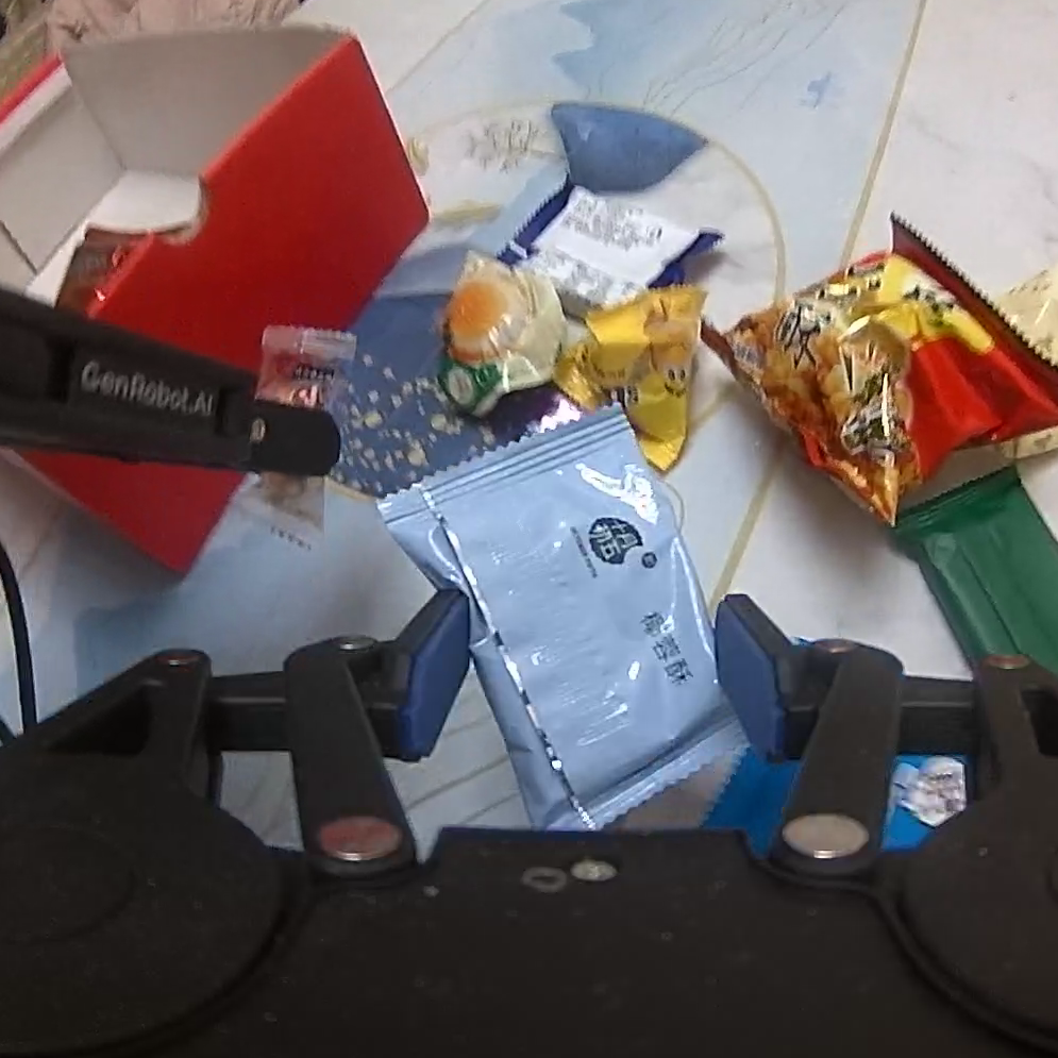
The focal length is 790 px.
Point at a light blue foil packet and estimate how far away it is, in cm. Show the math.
Pixel: (556, 529)
Edges: (496, 450), (662, 788)
Apparent span = √((662 − 496)² + (788 − 450)²) = 377 px
Actual span ≈ 7.4 cm
Depth = focal length × actual span ÷ apparent span = 790 × 7.4 ÷ 377 = 15.5 cm
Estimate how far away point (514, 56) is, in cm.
44.7
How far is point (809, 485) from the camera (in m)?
0.27
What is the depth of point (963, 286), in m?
0.24
